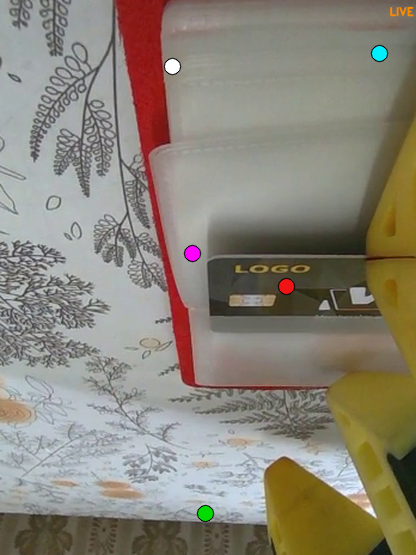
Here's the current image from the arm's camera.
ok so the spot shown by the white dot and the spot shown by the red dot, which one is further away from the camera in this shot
The spot shown by the red dot.
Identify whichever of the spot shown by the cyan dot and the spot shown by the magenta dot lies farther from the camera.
The spot shown by the magenta dot.
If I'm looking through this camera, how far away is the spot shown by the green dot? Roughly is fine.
48 cm.
